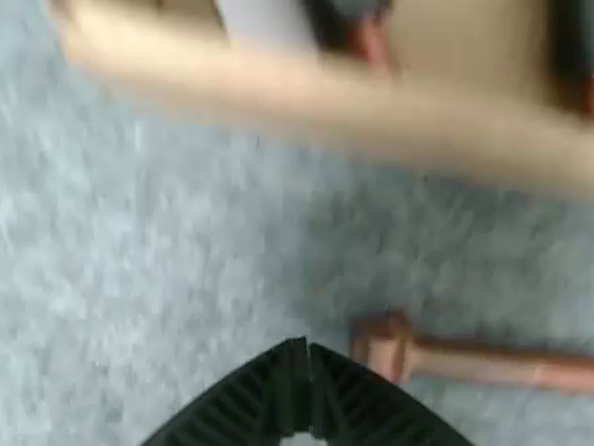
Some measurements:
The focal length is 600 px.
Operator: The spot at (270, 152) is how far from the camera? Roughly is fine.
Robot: 14 centimeters.
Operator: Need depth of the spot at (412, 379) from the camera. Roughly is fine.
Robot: 15 centimeters.
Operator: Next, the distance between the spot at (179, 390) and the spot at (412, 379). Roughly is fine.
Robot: 6 centimeters.
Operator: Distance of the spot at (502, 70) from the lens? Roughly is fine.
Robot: 15 centimeters.
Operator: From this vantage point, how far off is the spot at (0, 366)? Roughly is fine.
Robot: 14 centimeters.
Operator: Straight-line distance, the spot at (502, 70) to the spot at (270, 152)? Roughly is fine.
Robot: 6 centimeters.
